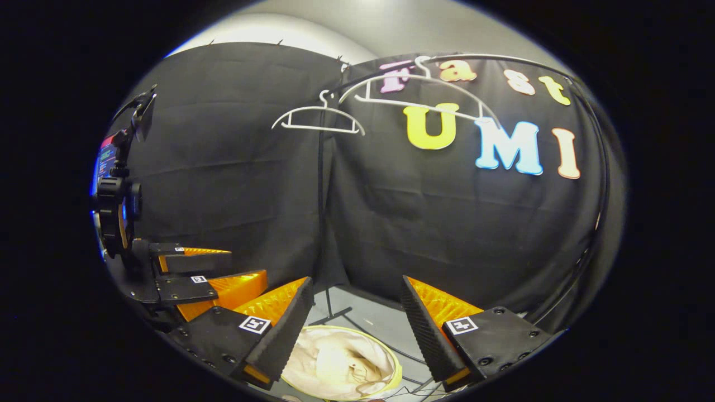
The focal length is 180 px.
Distance from camera to the spot at pixel x=349, y=79 minus distance to the spot at pixel x=479, y=94: what is it? Answer in cm. Number only. -> 43.7
farther from camera: the spot at pixel x=343, y=167 or the spot at pixel x=408, y=269? -> spot at pixel x=343, y=167
is the spot at pixel x=293, y=199 nearer to camera compared to the spot at pixel x=328, y=211
Write 1 for yes and 0 for no. -> 1
In this picture, how far from the camera is the spot at pixel x=337, y=190? Answer in cm. Number only. -> 112.6
What's the straight distance from the spot at pixel x=293, y=199 over to the spot at pixel x=349, y=79? Answer in cm. Number only. -> 108.5
